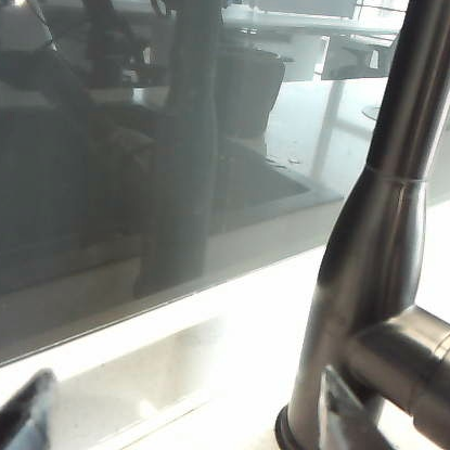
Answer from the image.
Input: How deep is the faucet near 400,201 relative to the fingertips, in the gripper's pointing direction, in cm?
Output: 9.2
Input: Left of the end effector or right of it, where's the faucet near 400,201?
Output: right
